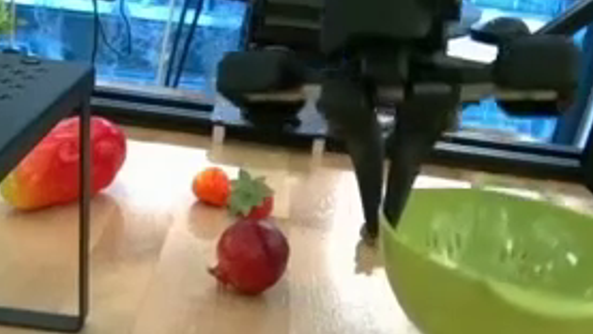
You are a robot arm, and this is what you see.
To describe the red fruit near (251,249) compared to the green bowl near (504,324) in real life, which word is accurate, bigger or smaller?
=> smaller
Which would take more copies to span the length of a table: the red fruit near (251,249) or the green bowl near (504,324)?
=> the red fruit
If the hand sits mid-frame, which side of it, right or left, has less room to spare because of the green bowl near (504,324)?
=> right
